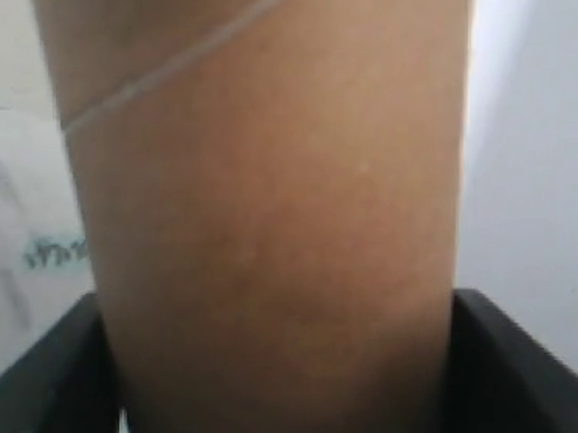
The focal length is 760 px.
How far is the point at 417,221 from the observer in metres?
0.087

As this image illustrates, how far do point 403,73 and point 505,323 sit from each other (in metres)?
0.047

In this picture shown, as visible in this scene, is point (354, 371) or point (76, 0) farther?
point (354, 371)

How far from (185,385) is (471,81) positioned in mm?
182

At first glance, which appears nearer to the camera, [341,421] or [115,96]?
[115,96]

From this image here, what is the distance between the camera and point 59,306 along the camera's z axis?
6.85 inches

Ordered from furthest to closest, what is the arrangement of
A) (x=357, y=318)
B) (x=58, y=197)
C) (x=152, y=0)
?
(x=58, y=197) > (x=357, y=318) > (x=152, y=0)

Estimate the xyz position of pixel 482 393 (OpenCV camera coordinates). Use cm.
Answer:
(2.3, 2.1, 9.6)

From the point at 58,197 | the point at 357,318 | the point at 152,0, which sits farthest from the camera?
the point at 58,197

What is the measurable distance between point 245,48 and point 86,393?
0.052m

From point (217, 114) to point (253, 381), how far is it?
1.34 inches

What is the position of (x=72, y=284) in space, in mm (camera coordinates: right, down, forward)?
(-49, 15, 175)

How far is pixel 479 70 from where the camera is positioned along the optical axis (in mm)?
247

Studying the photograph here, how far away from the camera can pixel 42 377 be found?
0.090 m

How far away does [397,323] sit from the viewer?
92mm

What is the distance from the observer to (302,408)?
9.3 centimetres

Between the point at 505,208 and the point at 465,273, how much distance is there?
0.023m

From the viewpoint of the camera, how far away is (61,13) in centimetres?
7.3

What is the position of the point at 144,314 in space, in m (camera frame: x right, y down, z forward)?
(-0.017, 0.011, 0.090)

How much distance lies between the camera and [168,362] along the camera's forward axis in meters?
0.093

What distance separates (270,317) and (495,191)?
0.165 m

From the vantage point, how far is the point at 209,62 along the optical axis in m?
0.069

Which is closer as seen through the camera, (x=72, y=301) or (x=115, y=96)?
(x=115, y=96)
